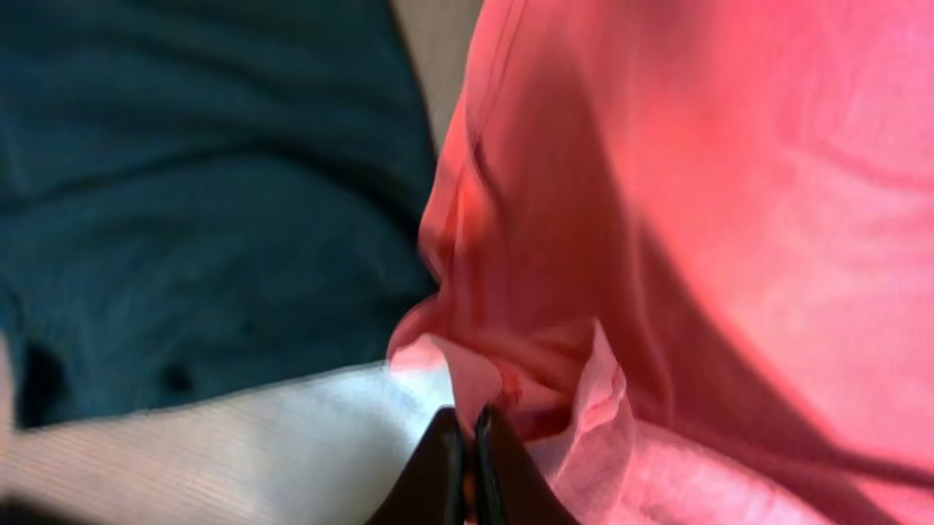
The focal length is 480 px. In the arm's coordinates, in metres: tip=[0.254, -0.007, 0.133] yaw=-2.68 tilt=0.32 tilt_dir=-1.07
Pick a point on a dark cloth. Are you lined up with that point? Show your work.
Dark cloth: at (219, 153)
Going straight down, the gripper lands at: (471, 296)
Offset right in the picture ~ -0.121 m
Offset up in the picture ~ 0.067 m
Picture right, in the arm's axes = (cos(yaw), sin(yaw)) = (cos(-2.68), sin(-2.68)) = (-0.895, -0.445)
Picture up, in the arm's axes = (-sin(yaw), cos(yaw)) = (0.445, -0.895)
Move = offset right * picture right + offset up * picture up = -0.121 * (-0.895, -0.445) + 0.067 * (0.445, -0.895) = (0.138, -0.006) m
Goal = tip + move = (0.254, -0.007) + (0.138, -0.006) = (0.392, -0.013) m
Length of the move = sqrt(0.138**2 + (-0.006)**2) = 0.138 m
Lined up (within 0.02 m)? 0.138 >= 0.02, so no
